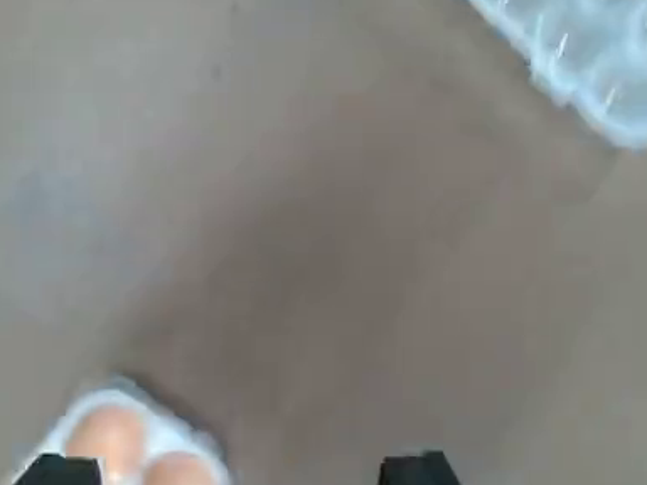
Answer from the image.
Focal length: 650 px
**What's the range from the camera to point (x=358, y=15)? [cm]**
I'd say 38.5 cm.

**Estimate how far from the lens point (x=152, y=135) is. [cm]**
I'd say 36.5 cm.

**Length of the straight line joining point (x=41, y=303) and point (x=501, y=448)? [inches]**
Straight line: 12.4 in.

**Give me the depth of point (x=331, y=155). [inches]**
Looks like 15.4 in.

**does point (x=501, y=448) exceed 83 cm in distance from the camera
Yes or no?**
No.

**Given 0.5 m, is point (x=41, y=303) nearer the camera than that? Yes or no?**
Yes.

